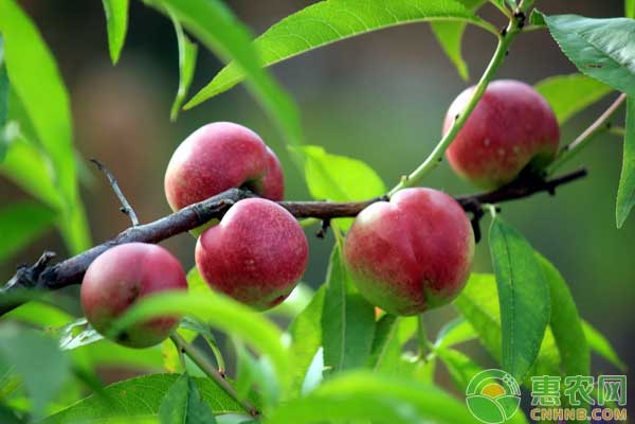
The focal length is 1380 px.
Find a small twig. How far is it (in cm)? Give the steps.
Location: (212, 372)
Opposite edges: (171, 334), (257, 417)
Apparent size = √((257 − 171)² + (417 − 334)²) = 120 px
True size ≈ 5.8 cm
Distance from the camera = focal length × true size ÷ apparent size = 1380 × 5.8 ÷ 120 = 66.7 cm
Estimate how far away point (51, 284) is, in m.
0.630
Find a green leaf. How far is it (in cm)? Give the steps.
Location: (218, 319)
Opposite edges: (144, 298), (288, 351)
Apparent size = √((288 − 144)² + (351 − 298)²) = 153 px
True size ≈ 5.5 cm
Distance from the camera = focal length × true size ÷ apparent size = 1380 × 5.5 ÷ 153 = 49.6 cm
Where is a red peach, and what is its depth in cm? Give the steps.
Location: (411, 251)
Opposite edges: (355, 283), (467, 217)
Apparent size = √((467 − 355)² + (283 − 217)²) = 130 px
True size ≈ 6.8 cm
Distance from the camera = focal length × true size ÷ apparent size = 1380 × 6.8 ÷ 130 = 72.2 cm
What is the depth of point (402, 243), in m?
0.713
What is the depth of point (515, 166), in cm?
83.6
